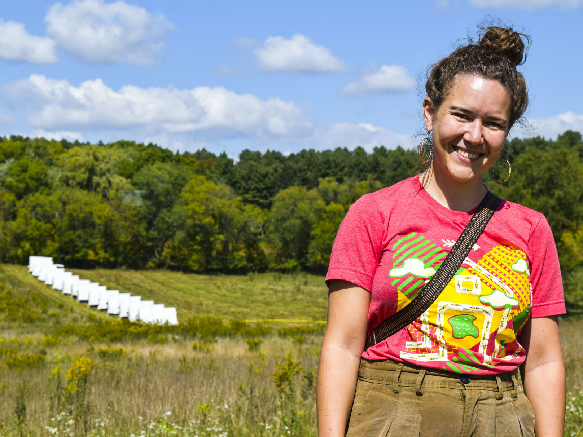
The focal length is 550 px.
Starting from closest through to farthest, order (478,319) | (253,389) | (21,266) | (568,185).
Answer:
(478,319) < (253,389) < (568,185) < (21,266)

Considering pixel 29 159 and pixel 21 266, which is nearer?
pixel 21 266

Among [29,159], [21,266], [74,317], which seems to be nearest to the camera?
[74,317]

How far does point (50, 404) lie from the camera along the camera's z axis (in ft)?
18.1

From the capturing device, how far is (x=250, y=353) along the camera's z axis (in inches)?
530

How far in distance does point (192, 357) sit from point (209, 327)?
36.3 ft

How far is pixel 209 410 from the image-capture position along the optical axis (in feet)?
17.8

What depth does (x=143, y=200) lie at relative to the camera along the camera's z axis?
57.9m

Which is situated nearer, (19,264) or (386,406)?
(386,406)

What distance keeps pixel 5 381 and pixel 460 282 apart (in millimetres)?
9252

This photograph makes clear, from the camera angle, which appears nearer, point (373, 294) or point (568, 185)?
point (373, 294)

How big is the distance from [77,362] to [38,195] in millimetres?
53645

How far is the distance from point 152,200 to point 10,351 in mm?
44654

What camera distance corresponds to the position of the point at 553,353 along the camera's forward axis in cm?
213

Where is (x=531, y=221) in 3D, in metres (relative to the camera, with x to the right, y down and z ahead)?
(0.92, 0.01, 2.12)

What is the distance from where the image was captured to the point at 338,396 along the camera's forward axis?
1918 mm

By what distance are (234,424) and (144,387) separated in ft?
8.08

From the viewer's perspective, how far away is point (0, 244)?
166ft

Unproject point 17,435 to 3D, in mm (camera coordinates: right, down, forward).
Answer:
(-2401, 1899, 4844)

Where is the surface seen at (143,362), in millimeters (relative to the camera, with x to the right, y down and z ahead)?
(-2748, 2668, 10278)

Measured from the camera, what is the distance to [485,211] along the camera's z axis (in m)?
2.06

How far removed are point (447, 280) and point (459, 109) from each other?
0.62m

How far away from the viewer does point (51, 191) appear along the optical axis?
63.5 m
